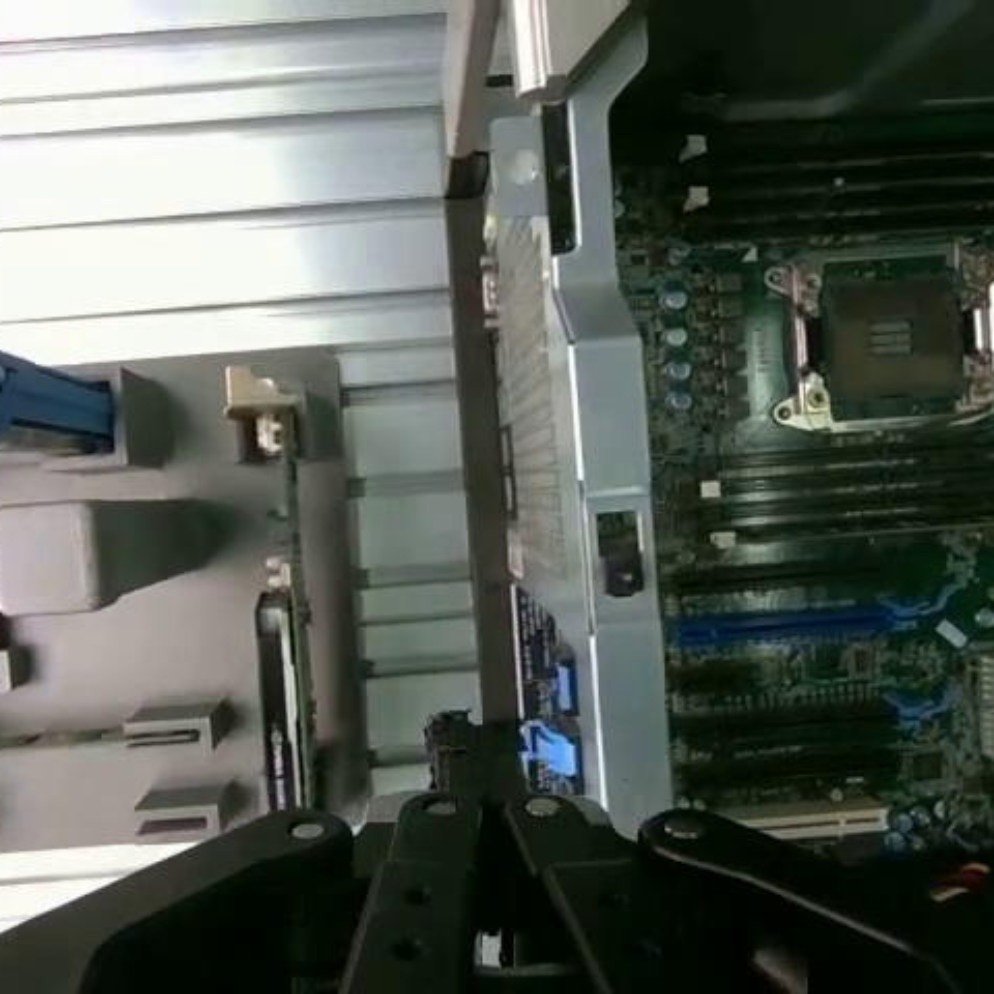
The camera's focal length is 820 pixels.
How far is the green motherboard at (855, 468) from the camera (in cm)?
33.9
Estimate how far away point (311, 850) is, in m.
0.097
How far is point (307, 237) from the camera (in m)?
0.351
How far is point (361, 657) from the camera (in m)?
0.357
